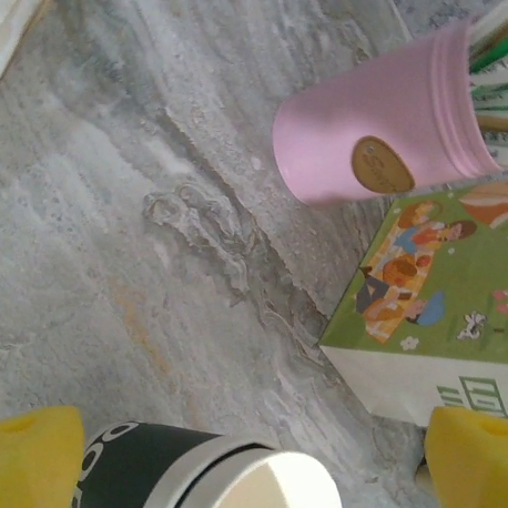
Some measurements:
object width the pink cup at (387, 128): 9.6 cm
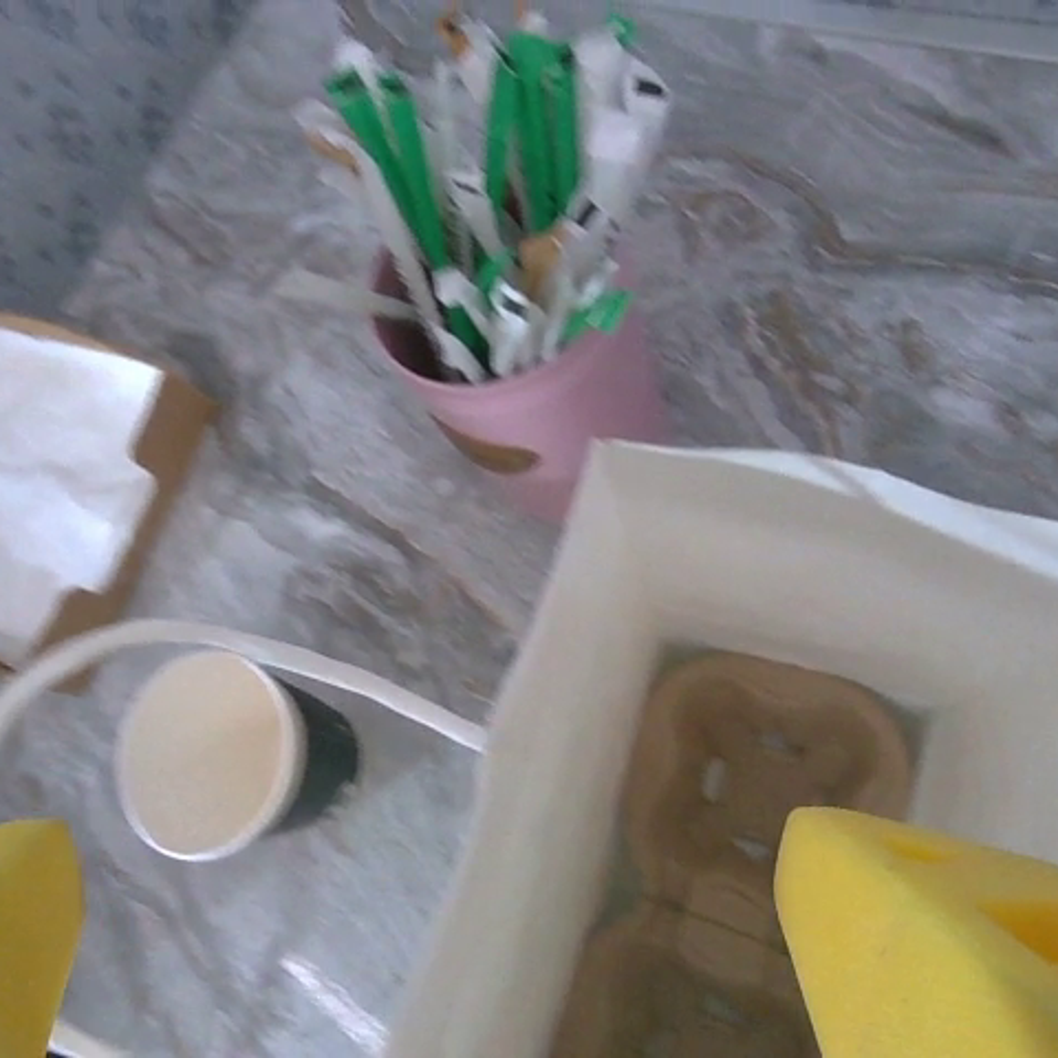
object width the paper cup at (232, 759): 9.9 cm
